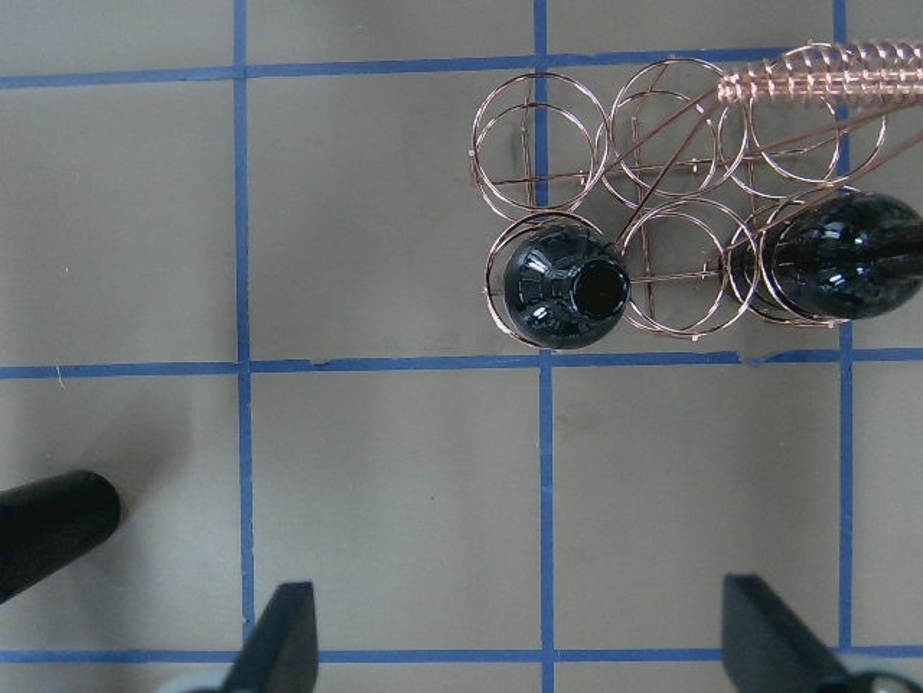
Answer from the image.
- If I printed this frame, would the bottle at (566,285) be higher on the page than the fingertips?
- Yes.
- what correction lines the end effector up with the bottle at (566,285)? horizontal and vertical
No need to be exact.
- Needs 32 millimeters right and 73 millimeters up to point at the bottle at (566,285).
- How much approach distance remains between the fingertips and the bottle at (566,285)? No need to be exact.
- Roughly 139 millimeters.
